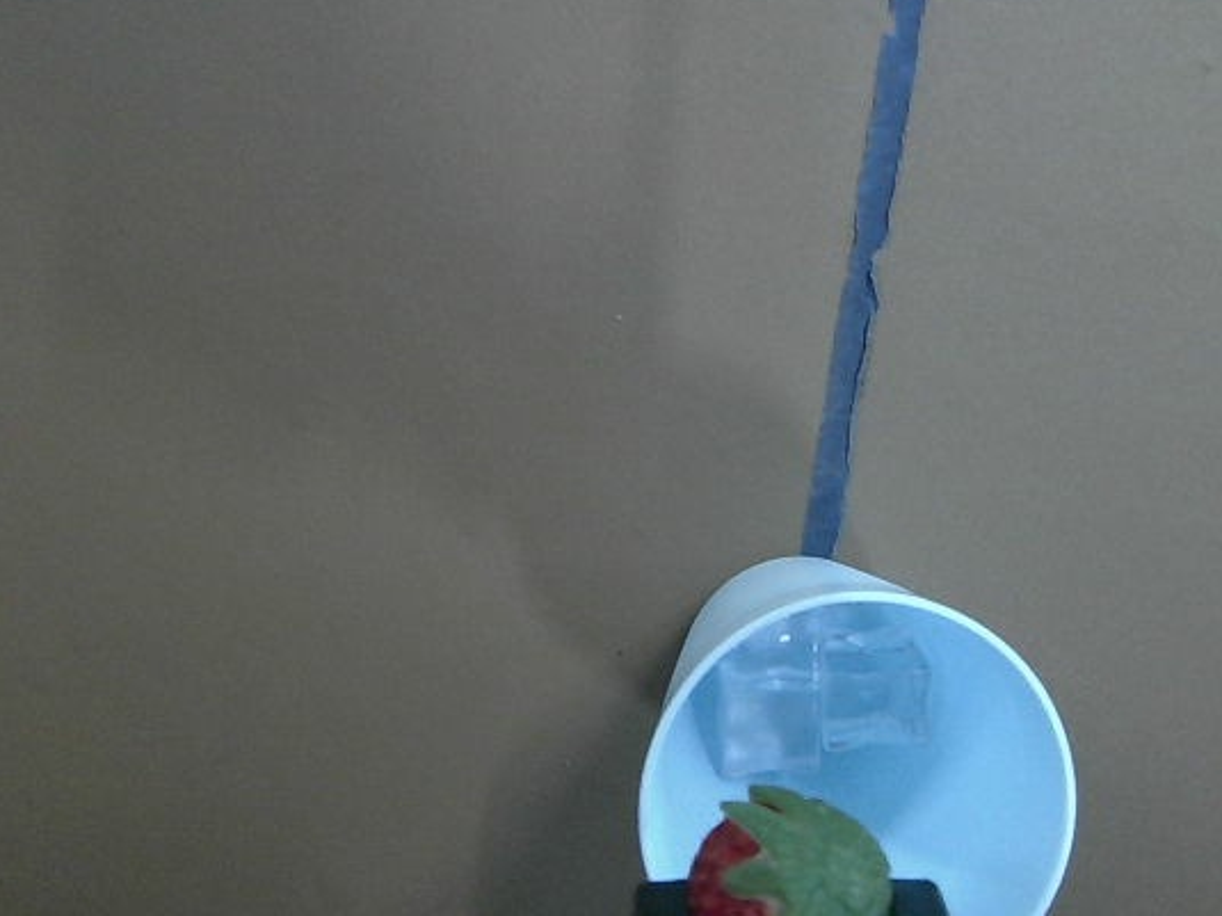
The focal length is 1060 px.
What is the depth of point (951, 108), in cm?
26.6
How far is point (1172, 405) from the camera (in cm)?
27.2
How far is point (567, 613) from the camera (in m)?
0.264
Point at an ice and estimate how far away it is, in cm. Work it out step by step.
Location: (827, 681)
Opposite edges: (712, 716), (925, 662)
Apparent span = sqrt((925 - 712)**2 + (716 - 662)**2) = 220 px
Physical span ~ 5.3 cm
Depth = focal length * physical span / apparent span = 1060 * 5.3 / 220 = 25.5 cm
